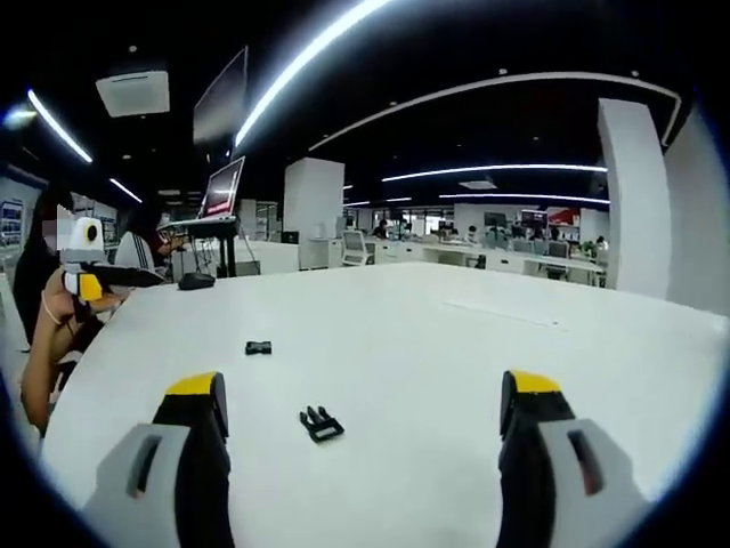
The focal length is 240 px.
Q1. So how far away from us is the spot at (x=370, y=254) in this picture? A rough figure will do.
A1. Close to 3.7 meters.

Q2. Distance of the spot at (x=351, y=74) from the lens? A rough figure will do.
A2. About 2.2 meters from the camera.

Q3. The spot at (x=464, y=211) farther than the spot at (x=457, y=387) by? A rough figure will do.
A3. It's 5.0 meters deeper.

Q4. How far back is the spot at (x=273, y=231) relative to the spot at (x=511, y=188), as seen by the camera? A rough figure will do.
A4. The spot at (x=273, y=231) is 1.1 meters farther back.

